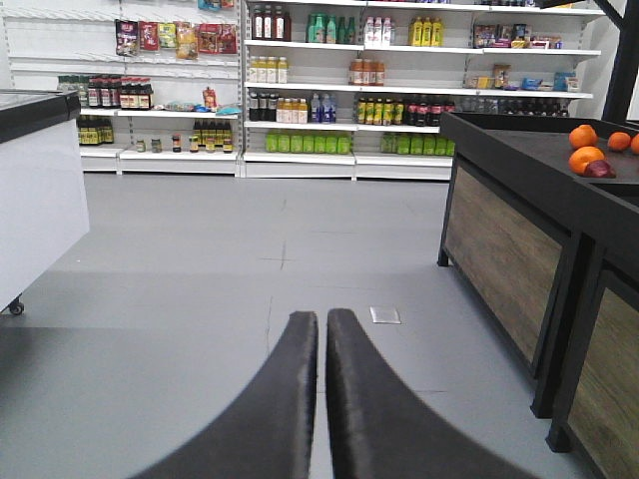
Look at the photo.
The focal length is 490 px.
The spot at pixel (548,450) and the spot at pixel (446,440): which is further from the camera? Comparing the spot at pixel (446,440) and the spot at pixel (548,450), the more distant object is the spot at pixel (548,450).
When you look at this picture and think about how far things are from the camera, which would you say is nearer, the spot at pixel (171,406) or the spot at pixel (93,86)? Of the spot at pixel (93,86) and the spot at pixel (171,406), the one nearer the lens is the spot at pixel (171,406).
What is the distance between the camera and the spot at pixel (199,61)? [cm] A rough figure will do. The image puts the spot at pixel (199,61) at a depth of 399 centimeters.
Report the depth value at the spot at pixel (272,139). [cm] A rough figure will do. From where the picture was taken, the spot at pixel (272,139) is about 403 centimeters away.
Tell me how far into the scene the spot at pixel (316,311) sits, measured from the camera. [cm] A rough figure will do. The camera depth at the spot at pixel (316,311) is 203 centimeters.
